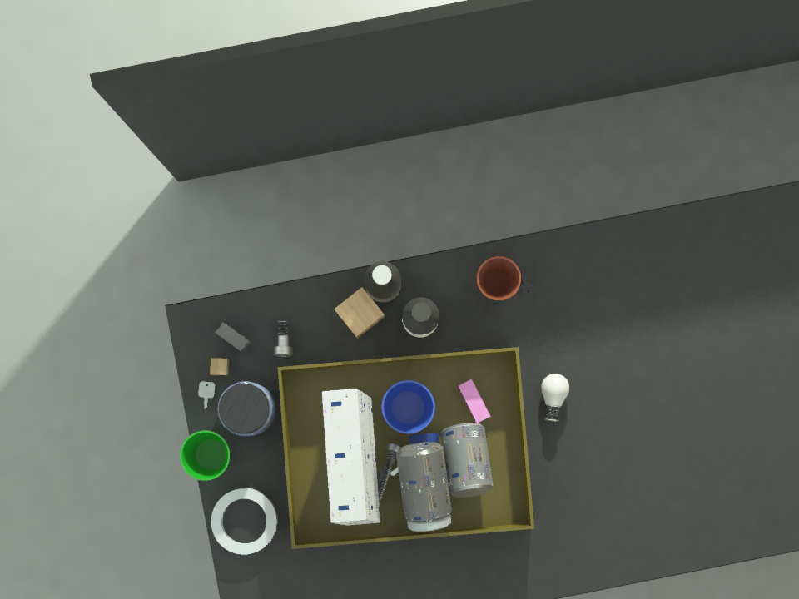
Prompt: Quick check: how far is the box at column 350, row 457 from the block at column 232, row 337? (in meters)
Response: About 0.34 m, straight-line.

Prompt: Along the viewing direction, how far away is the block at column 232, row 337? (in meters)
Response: About 3.01 m from the camera.

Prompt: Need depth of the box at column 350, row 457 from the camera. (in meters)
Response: 2.82 m.

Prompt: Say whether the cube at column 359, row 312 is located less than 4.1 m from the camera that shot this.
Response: Yes

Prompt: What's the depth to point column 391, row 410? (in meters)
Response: About 3.02 m from the camera.

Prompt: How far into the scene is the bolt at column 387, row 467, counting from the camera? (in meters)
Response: About 2.98 m.

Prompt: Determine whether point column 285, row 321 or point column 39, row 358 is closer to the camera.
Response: It looks like point column 285, row 321 is nearer.

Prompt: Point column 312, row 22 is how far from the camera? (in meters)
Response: The camera is 3.84 m from point column 312, row 22.

